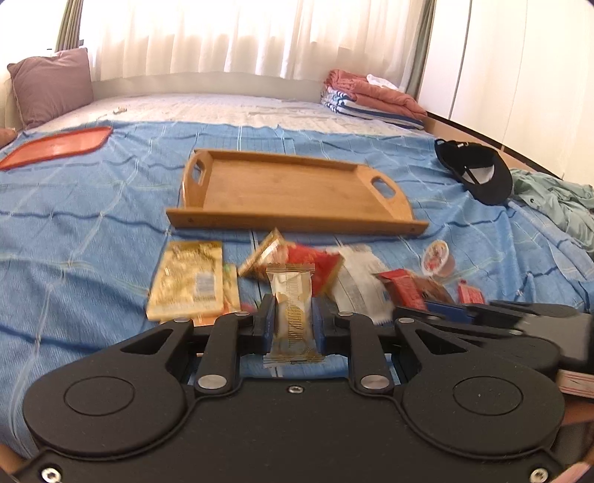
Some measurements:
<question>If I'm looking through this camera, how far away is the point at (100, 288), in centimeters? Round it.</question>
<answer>Around 21 centimeters.</answer>
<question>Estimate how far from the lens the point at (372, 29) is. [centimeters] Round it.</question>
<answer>The depth is 138 centimeters.</answer>
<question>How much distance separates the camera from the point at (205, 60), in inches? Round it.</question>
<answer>I'd estimate 52 inches.</answer>
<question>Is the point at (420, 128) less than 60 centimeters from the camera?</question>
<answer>no</answer>
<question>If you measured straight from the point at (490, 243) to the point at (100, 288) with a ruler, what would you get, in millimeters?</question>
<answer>About 581 millimeters.</answer>
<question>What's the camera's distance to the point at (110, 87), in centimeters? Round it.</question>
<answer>It's 123 centimeters away.</answer>
